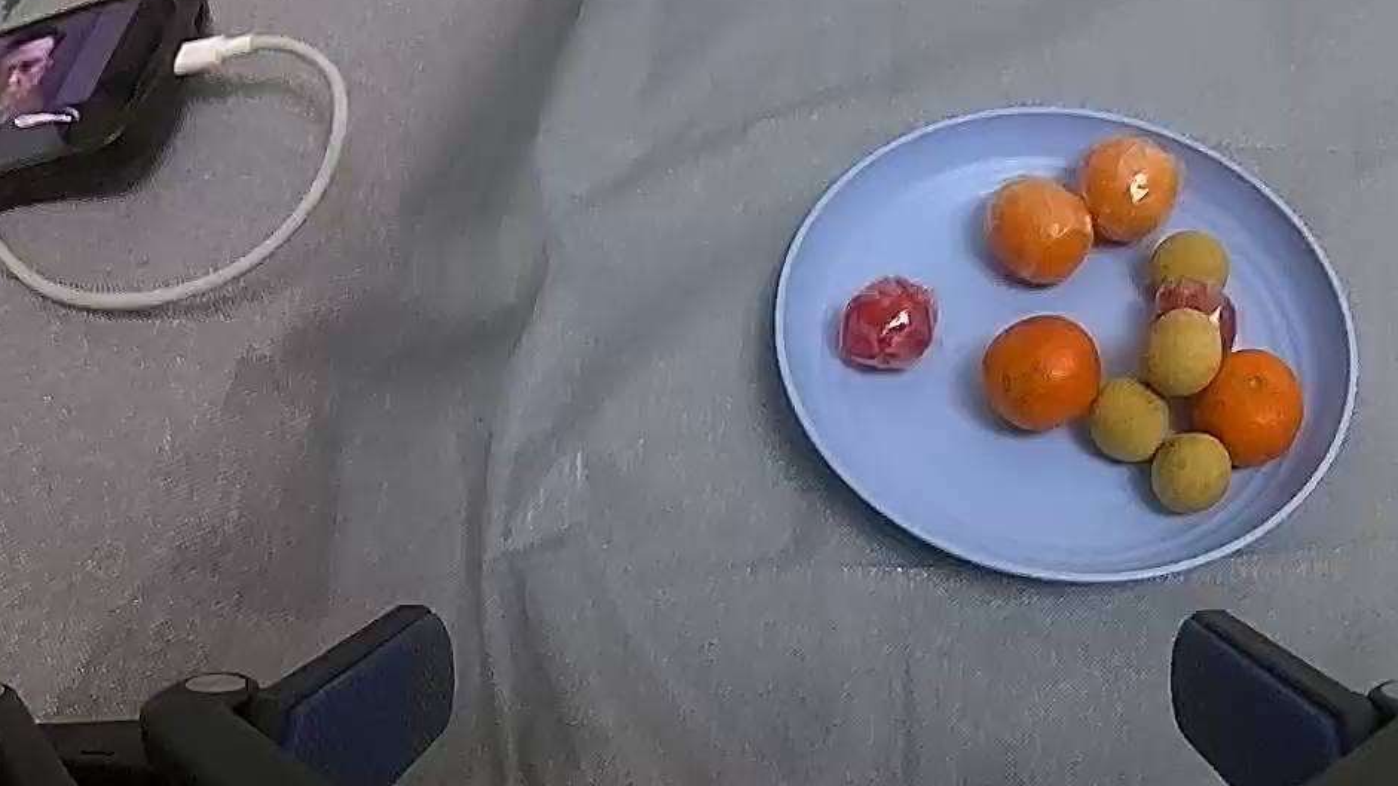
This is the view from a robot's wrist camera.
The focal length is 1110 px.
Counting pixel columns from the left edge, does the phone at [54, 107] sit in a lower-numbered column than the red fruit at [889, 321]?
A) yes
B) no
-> A) yes
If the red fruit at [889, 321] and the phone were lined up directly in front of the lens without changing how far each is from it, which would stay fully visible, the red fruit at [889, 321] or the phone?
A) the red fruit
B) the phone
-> B) the phone
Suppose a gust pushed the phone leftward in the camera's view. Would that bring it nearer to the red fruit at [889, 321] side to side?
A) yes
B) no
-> B) no
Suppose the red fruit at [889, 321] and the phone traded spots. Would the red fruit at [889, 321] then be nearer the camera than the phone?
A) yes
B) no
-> A) yes
